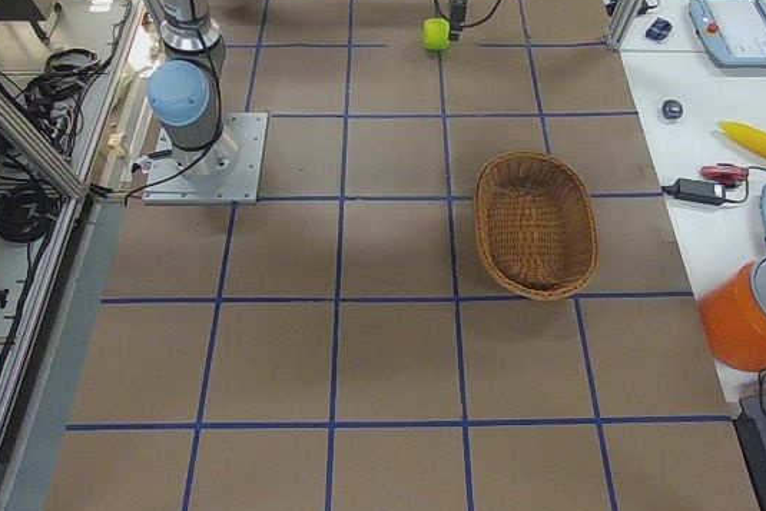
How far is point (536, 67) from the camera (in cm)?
138.0
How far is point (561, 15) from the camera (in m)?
1.476
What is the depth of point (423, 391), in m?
0.974
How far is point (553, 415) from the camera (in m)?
0.949
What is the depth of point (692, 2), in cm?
157.3
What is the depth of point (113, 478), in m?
0.906
